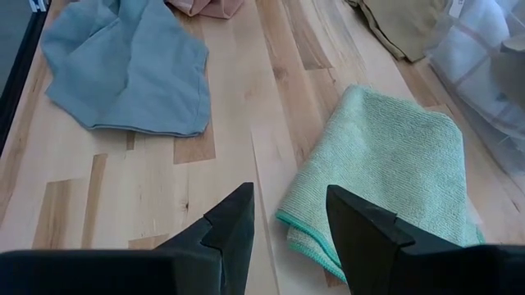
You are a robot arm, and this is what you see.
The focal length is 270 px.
gripper-frame up/down to the grey towel at <126, 60> (millimetres):
44 up
the light green towel at <387, 154> forward distance from tips along the approach axis (millimetres):
150
the light green towel at <387, 154> sideways distance from gripper (millimetres):
110 right
TCP correction for the white tag at <453, 11> (millimetres):
231 right / 102 up
the grey towel at <126, 60> lateral displacement from the fingertips (millimetres):
175 left
the white tag at <453, 11> distance to camera (millimetres):
340
approach-axis distance from the gripper tips to the grey towel at <126, 60> (millimetres):
232
